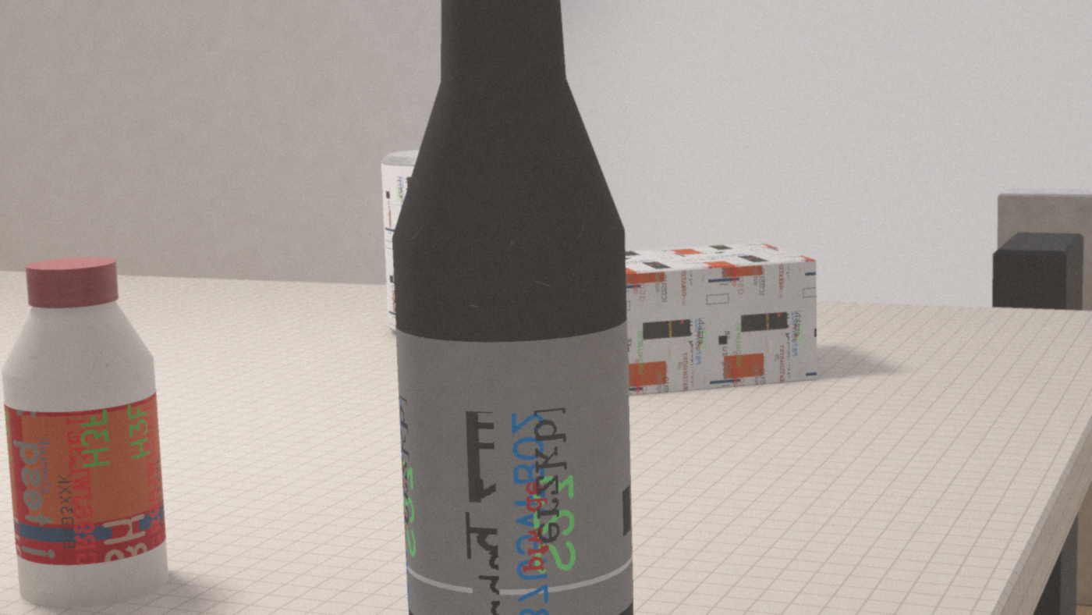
How far is the spot at column 407, row 499 from the box at column 719, row 318? Report lengths in millimetres. Roughly is fine.
Answer: Straight line: 466 mm.
Estimate depth: the box at column 719, row 318. Report lengths in millimetres. Roughly is fine.
Answer: About 907 mm from the camera.
Say how far the bottle at column 83, row 442 is from the spot at column 51, row 449. Report lengths in millimetres. Roughly is fine.
Answer: About 11 mm.
